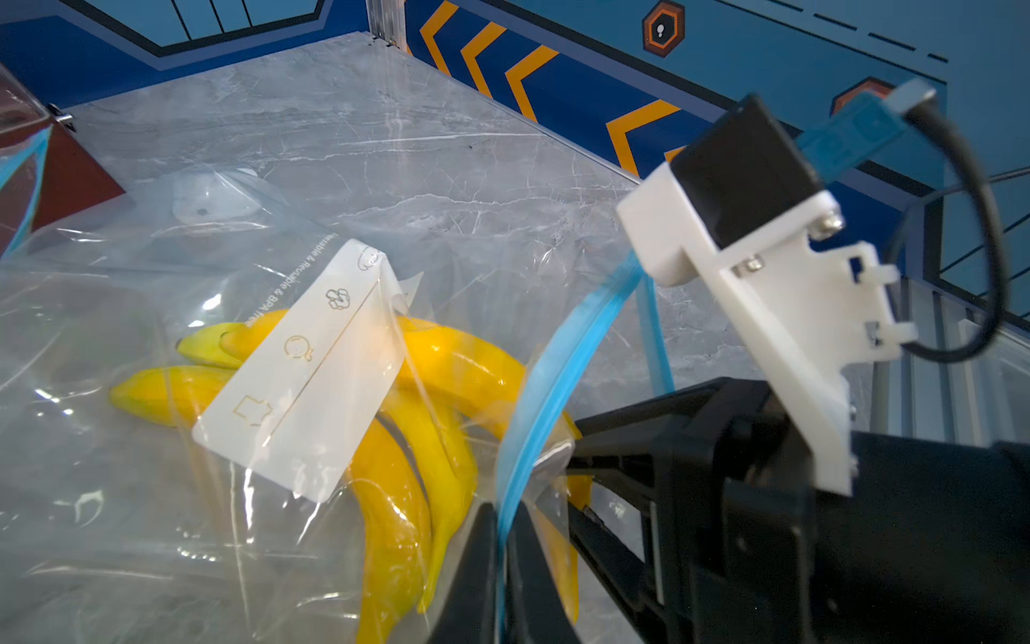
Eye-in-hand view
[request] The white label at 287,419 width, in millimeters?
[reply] ~56 mm
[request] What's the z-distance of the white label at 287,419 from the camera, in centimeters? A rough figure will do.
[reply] ~15 cm
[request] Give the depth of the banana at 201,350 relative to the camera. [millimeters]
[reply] ~198 mm
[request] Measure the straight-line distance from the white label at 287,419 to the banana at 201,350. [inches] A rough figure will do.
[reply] ~4 in
